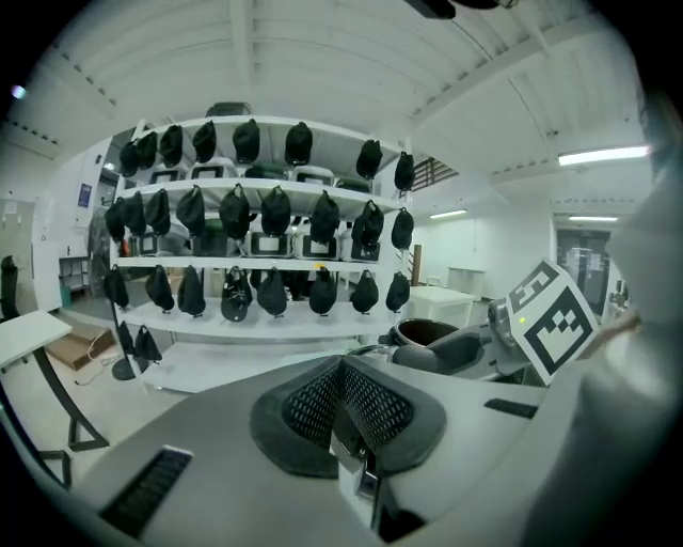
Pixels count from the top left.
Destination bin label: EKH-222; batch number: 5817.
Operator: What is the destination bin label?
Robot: EKH-222
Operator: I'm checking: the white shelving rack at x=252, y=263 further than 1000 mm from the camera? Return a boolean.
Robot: False
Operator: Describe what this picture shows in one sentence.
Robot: A fisheye view from a gripper shows a bright indoor workspace with a white shelving unit hung with rows of black bags.
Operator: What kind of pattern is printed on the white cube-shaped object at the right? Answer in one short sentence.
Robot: It has black-and-white square marker patterns on it.
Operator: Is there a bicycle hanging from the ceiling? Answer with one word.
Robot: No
